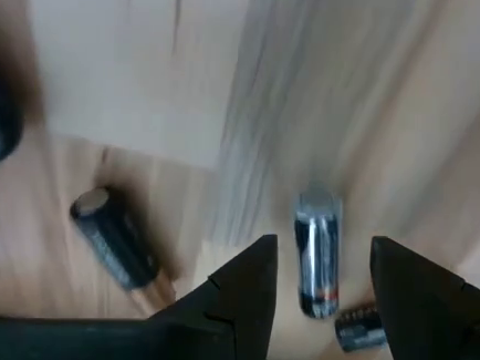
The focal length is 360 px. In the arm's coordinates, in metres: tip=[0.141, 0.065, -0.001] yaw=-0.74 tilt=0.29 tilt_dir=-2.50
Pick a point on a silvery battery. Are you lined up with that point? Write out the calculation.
Silvery battery: at (319, 206)
Where the gripper would land: (327, 256)
Gap right in the picture ≈ -0.003 m
Gap up in the picture ≈ 0.016 m
Picture right, in the arm's axes = (cos(yaw), sin(yaw)) = (cos(-0.74), sin(-0.74)) = (0.738, -0.674)
Picture up, in the arm's axes = (-sin(yaw), cos(yaw)) = (0.674, 0.738)
Move = gap right · picture right + gap up · picture up = -0.003 · (0.738, -0.674) + 0.016 · (0.674, 0.738) = (0.009, 0.014) m
Target = tip + move = (0.141, 0.065) + (0.009, 0.014) = (0.150, 0.079) m
Length of the move = √(0.009² + 0.014²) = 0.017 m
Lined up (within 0.02 m)? 0.017 < 0.02, so yes
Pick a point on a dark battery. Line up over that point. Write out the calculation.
Dark battery: at (361, 335)
Where the gripper would land: (327, 256)
Gap right in the picture ≈ 0.016 m
Gap up in the picture ≈ -0.045 m
Picture right, in the arm's axes = (cos(yaw), sin(yaw)) = (cos(-0.74), sin(-0.74)) = (0.738, -0.674)
Picture up, in the arm's axes = (-sin(yaw), cos(yaw)) = (0.674, 0.738)
Move = gap right · picture right + gap up · picture up = 0.016 · (0.738, -0.674) + (-0.045) · (0.674, 0.738) = (-0.019, -0.044) m
Target = tip + move = (0.141, 0.065) + (-0.019, -0.044) = (0.122, 0.021) m
Length of the move = √((-0.019)² + (-0.044)²) = 0.048 m
Lined up before moving (within 0.02 m)? 0.048 ≥ 0.02, so no
